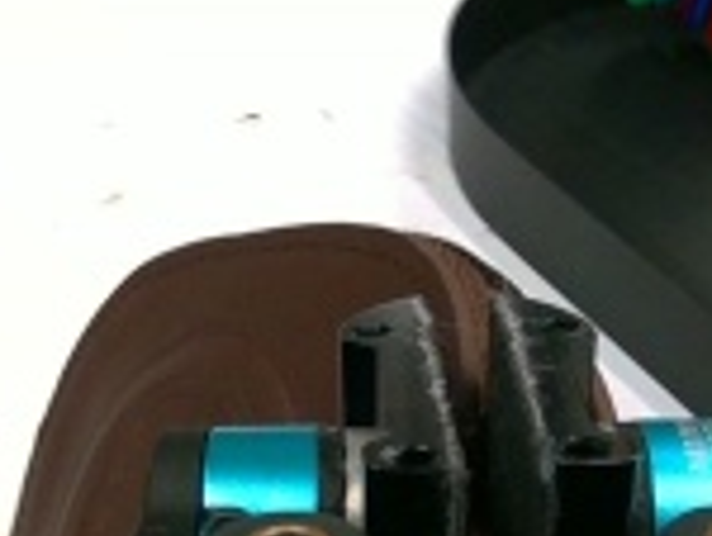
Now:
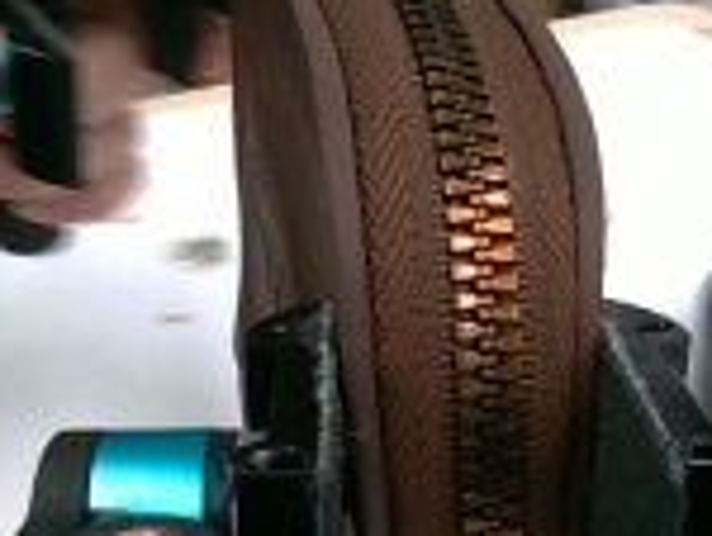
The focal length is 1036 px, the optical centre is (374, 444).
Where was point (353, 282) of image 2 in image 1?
moved
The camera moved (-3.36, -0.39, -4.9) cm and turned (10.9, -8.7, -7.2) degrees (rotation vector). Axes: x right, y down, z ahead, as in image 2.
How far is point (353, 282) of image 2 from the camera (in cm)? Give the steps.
Same point in image 1: it moved, so can't triangulate
Depth ≈ 9.7 cm
